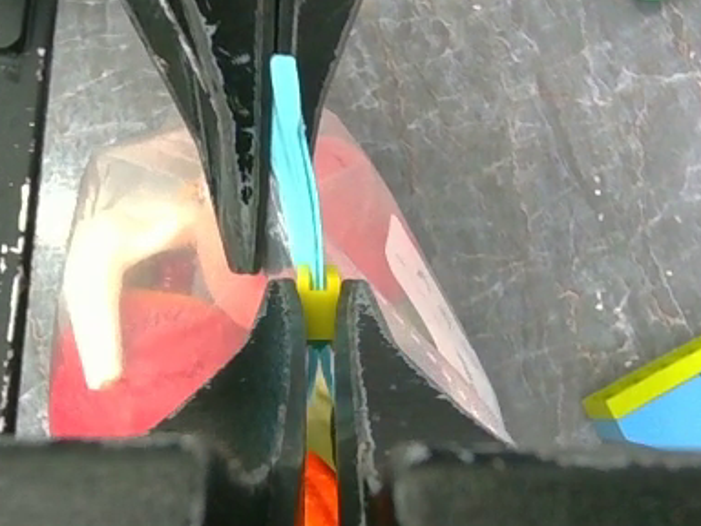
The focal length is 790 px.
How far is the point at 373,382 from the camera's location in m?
0.10

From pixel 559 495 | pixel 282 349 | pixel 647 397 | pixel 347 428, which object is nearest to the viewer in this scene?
pixel 559 495

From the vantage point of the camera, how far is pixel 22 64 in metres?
0.40

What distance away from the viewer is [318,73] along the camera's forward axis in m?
0.14

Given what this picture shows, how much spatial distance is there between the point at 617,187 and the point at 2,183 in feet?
1.05

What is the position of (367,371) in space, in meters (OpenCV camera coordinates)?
(0.002, 0.013, 0.099)

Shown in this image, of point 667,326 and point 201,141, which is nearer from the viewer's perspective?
point 201,141

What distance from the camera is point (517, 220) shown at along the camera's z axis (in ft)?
1.35

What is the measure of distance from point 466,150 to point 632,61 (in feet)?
0.36

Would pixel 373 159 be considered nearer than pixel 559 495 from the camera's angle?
No

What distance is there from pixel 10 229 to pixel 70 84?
0.267 feet

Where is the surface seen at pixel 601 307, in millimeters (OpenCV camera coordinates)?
(128, 22, 409)

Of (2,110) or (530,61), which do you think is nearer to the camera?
(2,110)

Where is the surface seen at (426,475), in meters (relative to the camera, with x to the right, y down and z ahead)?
(0.003, 0.009, 0.035)

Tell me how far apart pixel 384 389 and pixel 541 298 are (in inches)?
12.87

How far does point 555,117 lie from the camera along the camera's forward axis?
0.42 m

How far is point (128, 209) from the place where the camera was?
0.27 meters

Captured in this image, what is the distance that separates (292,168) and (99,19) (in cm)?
32.1

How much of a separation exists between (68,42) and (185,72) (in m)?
0.28

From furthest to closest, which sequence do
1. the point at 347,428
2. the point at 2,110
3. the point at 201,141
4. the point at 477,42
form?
1. the point at 477,42
2. the point at 2,110
3. the point at 201,141
4. the point at 347,428

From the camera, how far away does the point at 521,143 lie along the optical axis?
421 millimetres

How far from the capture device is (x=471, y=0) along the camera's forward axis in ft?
1.42

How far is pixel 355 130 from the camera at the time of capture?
41.3 cm
